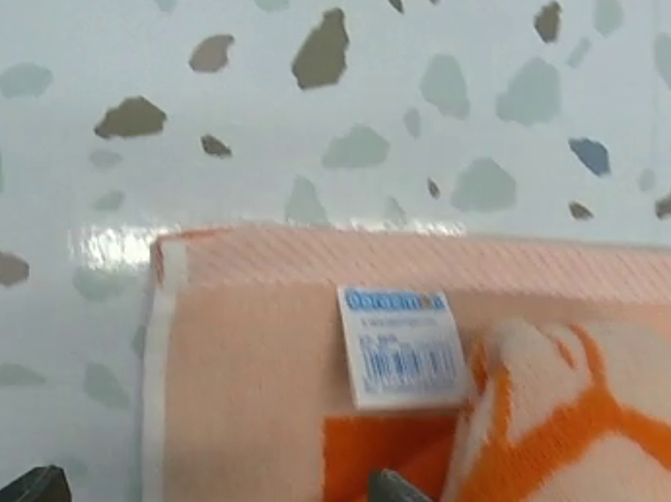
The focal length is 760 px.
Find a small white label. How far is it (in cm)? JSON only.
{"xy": [405, 353], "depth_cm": 22.4}
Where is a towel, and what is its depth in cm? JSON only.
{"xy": [656, 436], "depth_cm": 18.7}
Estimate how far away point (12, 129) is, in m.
0.200
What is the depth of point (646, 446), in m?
0.185
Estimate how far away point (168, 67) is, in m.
0.208
